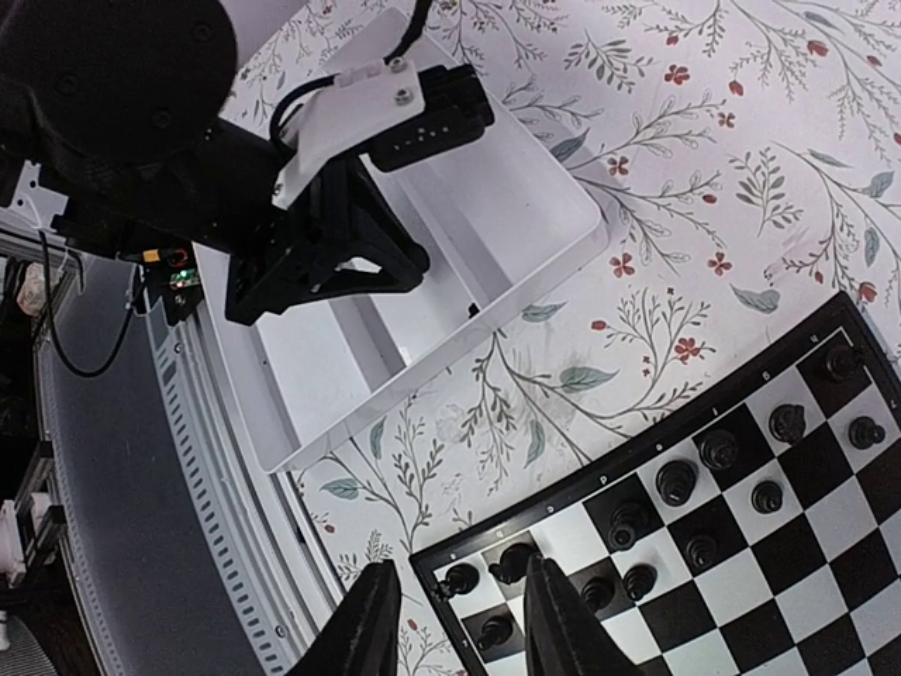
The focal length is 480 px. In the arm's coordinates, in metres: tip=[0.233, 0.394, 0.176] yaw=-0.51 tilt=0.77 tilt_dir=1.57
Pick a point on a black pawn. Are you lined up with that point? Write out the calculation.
Black pawn: pixel (677, 478)
Where the gripper would land if it went straight down: (587, 495)
Gap right in the picture ≈ 0.045 m
Gap up in the picture ≈ 0.007 m
Picture right, in the arm's axes = (cos(yaw), sin(yaw)) = (cos(-0.51), sin(-0.51)) = (0.873, -0.488)
Picture up, in the arm's axes = (-sin(yaw), cos(yaw)) = (0.488, 0.873)
Move = gap right * picture right + gap up * picture up = 0.045 * (0.873, -0.488) + 0.007 * (0.488, 0.873) = (0.043, -0.016) m
Target = tip + move = (0.233, 0.394) + (0.043, -0.016) = (0.276, 0.378) m
Distance to move = sqrt(0.043^2 + (-0.016)^2) = 0.046 m
Lined up (within 0.02 m)? 0.046 >= 0.02, so no
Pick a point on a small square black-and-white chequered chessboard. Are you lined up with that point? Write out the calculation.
Small square black-and-white chequered chessboard: pixel (798, 592)
Where the gripper would land if it went straight down: (587, 495)
Gap right in the picture ≈ 0.109 m
Gap up in the picture ≈ -0.058 m
Picture right, in the arm's axes = (cos(yaw), sin(yaw)) = (cos(-0.51), sin(-0.51)) = (0.873, -0.488)
Picture up, in the arm's axes = (-sin(yaw), cos(yaw)) = (0.488, 0.873)
Move = gap right * picture right + gap up * picture up = 0.109 * (0.873, -0.488) + (-0.058) * (0.488, 0.873) = (0.067, -0.104) m
Target = tip + move = (0.233, 0.394) + (0.067, -0.104) = (0.300, 0.290) m
Distance to move = sqrt(0.067^2 + (-0.104)^2) = 0.124 m
Lined up (within 0.02 m)? 0.124 >= 0.02, so no
